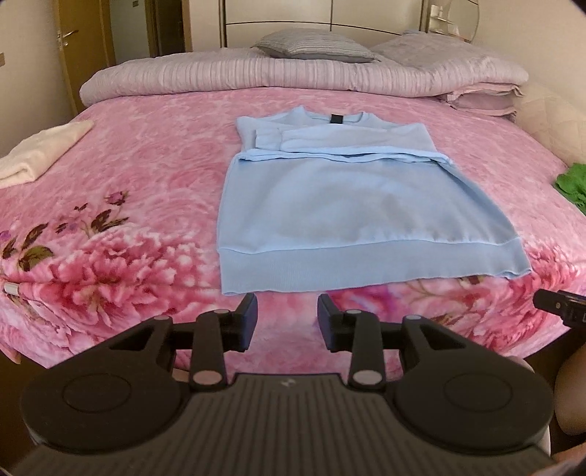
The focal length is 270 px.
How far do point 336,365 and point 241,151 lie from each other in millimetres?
413

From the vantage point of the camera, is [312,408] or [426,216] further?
[426,216]

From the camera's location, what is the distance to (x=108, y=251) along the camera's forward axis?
29.6 centimetres

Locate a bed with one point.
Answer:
(153, 176)

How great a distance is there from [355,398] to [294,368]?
0.20 m

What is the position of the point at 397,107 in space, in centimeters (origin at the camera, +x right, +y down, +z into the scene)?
(35.7, -41.3, 76.8)

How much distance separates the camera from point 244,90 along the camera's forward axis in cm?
82.8

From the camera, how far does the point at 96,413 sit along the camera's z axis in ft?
0.13

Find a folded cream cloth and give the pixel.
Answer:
[40,153]

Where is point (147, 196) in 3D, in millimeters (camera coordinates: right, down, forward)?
(-222, -62, 392)

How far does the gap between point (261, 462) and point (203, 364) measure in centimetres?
3.5

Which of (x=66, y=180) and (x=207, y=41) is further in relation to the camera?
(x=207, y=41)

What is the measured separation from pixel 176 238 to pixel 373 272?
23.9 centimetres

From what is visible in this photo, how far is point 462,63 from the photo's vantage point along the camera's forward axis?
74.8 cm

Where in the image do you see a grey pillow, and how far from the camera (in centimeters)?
(315, 45), 82.6 centimeters

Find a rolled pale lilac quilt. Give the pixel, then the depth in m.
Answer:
[227, 73], 0.806 m

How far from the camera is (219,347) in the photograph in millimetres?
75

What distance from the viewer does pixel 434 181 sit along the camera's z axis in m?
0.43

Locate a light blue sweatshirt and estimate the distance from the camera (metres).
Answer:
(329,197), 0.378 metres

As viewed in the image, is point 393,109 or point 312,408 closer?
point 312,408

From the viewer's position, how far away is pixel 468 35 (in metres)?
1.16

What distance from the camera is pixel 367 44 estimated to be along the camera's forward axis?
1.76 metres
